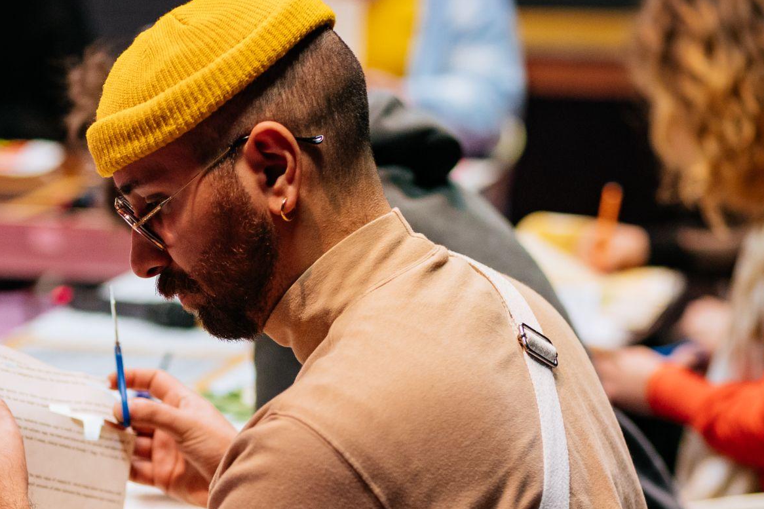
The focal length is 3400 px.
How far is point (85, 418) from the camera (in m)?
2.85
